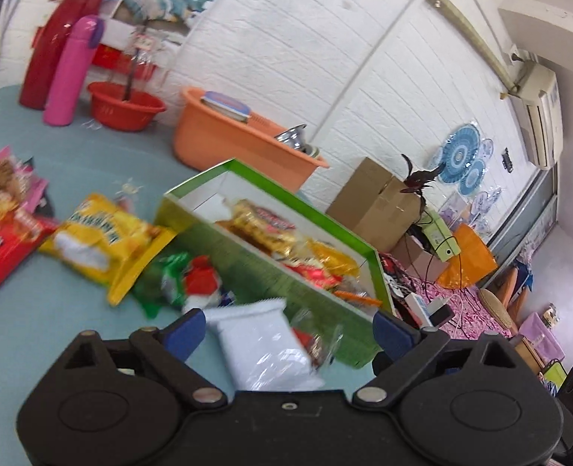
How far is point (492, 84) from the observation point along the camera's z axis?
823mm

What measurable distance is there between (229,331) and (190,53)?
599mm

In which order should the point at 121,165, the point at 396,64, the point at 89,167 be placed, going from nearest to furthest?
the point at 89,167 → the point at 121,165 → the point at 396,64

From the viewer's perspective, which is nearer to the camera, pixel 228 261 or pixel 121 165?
pixel 228 261

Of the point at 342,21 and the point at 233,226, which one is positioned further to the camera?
the point at 342,21

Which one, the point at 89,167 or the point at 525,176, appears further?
the point at 525,176

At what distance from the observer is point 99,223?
0.19 meters

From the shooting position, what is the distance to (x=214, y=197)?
0.42 m

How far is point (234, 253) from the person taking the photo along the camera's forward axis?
0.24 m

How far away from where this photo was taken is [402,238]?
955 millimetres

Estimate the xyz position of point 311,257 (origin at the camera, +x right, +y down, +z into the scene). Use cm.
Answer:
(2.9, 2.8, 32.5)

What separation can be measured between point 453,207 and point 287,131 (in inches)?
44.63

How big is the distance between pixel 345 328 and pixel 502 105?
1367 millimetres

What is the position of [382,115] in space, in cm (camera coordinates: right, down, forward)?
(29.9, -37.3, 78.6)

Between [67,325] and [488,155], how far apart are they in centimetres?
157.0

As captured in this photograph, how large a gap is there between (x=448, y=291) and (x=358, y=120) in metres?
0.88

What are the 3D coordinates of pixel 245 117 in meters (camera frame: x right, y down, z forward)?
(-0.078, -0.220, 0.498)

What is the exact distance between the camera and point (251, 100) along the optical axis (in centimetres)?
63.8

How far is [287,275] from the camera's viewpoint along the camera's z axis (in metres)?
0.24

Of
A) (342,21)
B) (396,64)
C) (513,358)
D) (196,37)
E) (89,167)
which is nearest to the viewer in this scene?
(513,358)

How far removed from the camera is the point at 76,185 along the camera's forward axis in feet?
0.85

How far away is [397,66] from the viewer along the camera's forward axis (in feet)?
2.26

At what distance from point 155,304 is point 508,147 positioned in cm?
168.6
